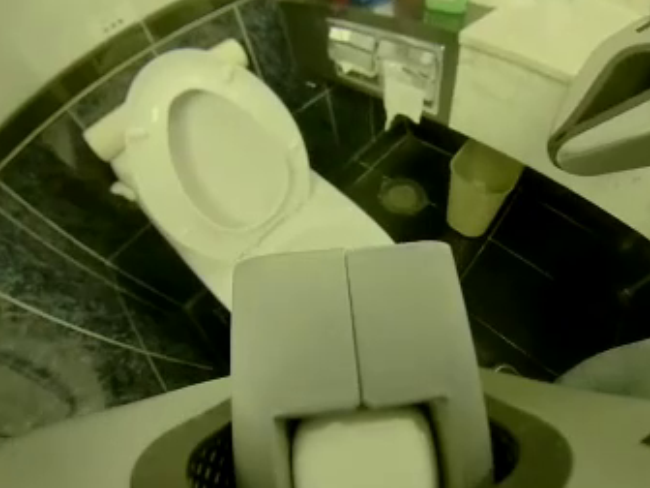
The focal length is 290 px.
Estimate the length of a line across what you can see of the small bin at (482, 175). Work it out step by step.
Physical span ≈ 17.7 cm
Edge pixels: (451, 178), (502, 203)
Span in the image = √((502 − 451)² + (203 − 178)²) = 57 px
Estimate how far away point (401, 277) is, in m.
0.079
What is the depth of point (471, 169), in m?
1.039
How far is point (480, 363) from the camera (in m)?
0.817
